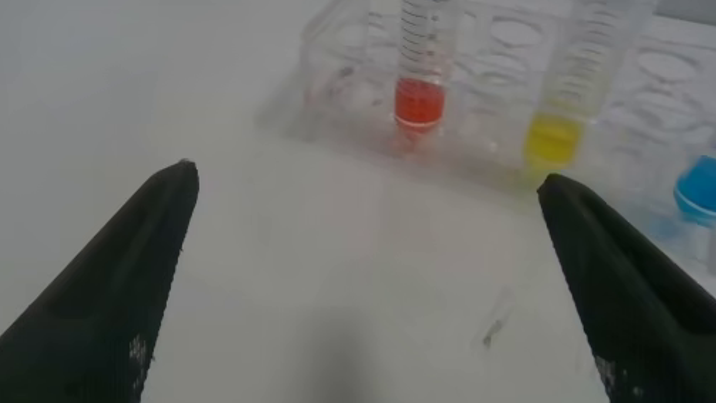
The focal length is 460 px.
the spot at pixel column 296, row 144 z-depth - 28.9 centimetres.
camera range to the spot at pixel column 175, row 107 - 30.9 centimetres.
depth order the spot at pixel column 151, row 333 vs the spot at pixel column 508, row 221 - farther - The spot at pixel column 508, row 221.
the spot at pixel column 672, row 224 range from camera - 24.9 centimetres.
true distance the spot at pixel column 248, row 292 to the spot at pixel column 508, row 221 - 14.2 centimetres.
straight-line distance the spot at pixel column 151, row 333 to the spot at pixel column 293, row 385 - 12.0 centimetres.
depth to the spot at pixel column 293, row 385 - 19.6 centimetres.
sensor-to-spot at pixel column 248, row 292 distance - 22.3 centimetres.
